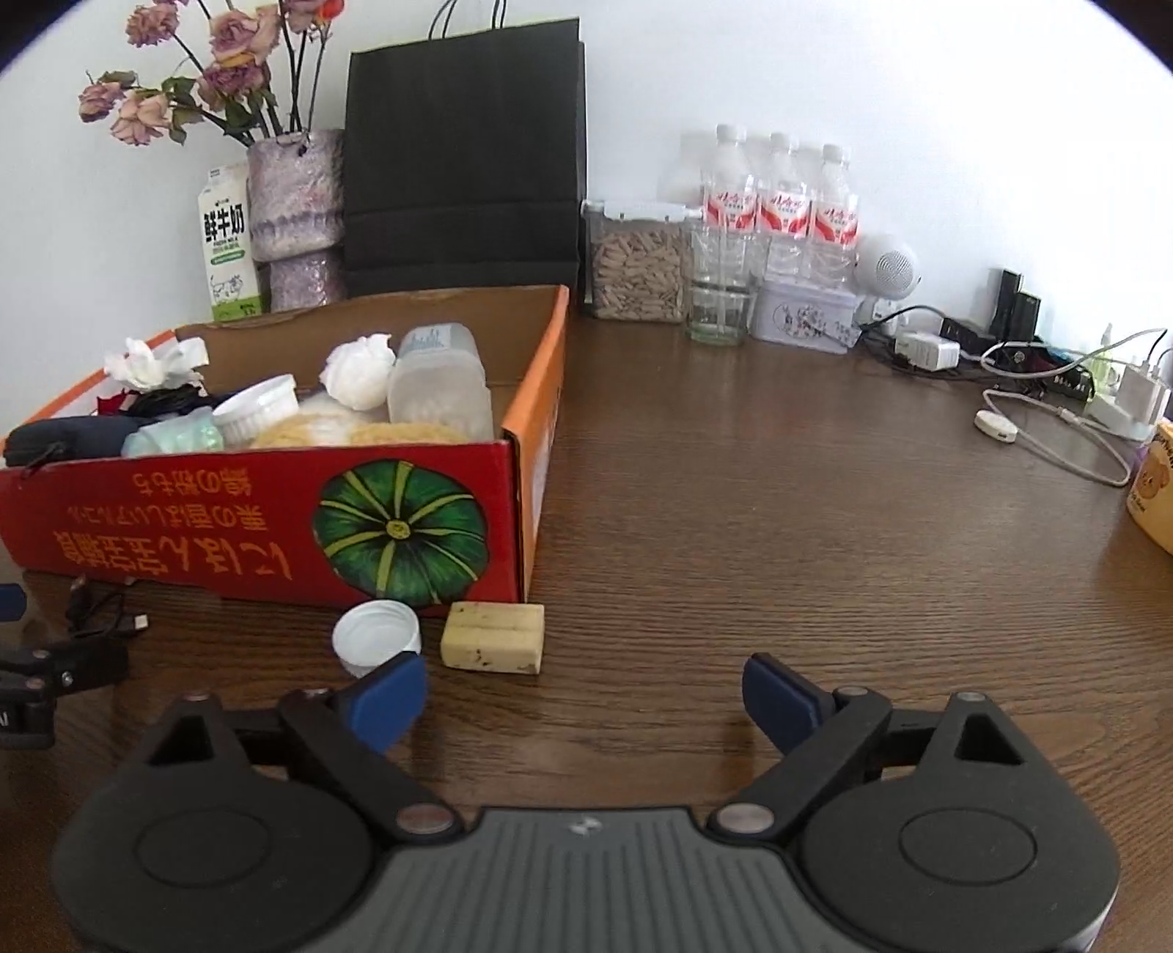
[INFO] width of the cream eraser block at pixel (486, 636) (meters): 0.023
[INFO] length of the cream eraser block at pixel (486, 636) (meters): 0.032
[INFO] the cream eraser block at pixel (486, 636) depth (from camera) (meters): 0.166
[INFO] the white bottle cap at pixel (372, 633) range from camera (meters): 0.169
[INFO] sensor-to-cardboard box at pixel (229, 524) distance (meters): 0.160
